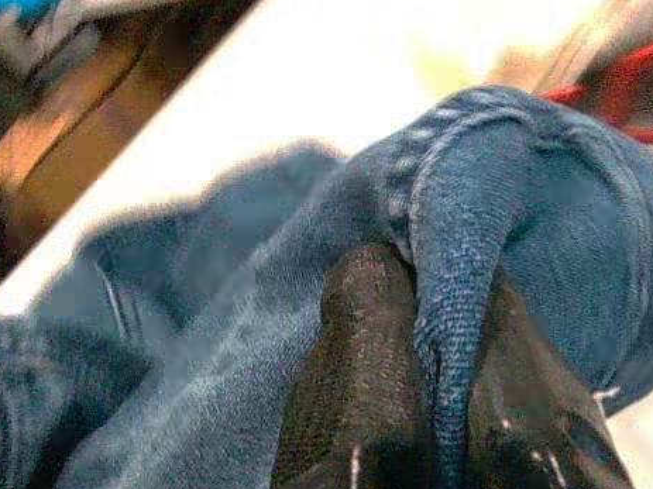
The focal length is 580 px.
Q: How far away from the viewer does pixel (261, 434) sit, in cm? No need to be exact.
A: 10 cm.
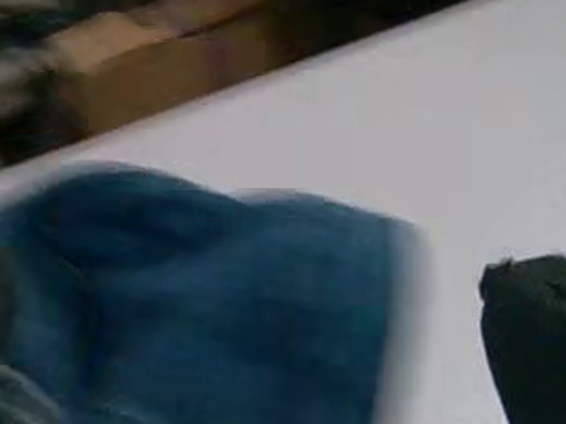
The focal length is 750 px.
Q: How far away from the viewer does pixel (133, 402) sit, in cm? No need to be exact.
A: 20 cm.
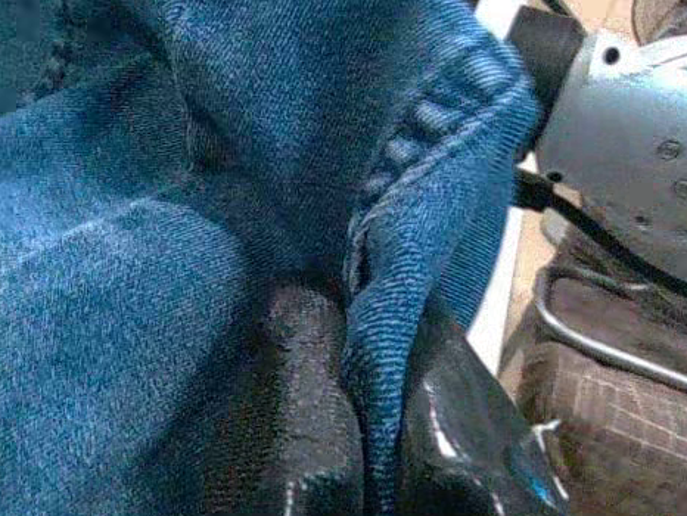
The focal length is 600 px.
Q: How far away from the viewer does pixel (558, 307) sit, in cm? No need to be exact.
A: 78 cm.
